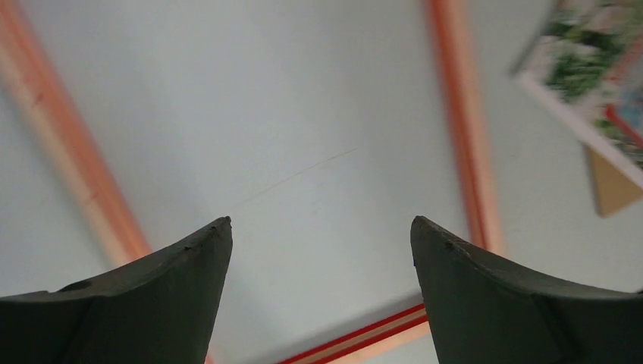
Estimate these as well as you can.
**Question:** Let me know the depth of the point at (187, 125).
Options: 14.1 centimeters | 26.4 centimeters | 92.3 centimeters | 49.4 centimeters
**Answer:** 26.4 centimeters

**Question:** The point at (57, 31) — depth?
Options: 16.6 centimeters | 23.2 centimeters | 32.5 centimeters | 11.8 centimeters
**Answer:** 23.2 centimeters

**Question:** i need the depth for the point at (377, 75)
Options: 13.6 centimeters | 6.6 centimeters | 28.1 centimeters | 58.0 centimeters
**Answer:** 28.1 centimeters

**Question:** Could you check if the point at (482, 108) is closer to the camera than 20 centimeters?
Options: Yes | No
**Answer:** No

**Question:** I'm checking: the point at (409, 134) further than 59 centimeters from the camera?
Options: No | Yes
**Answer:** No

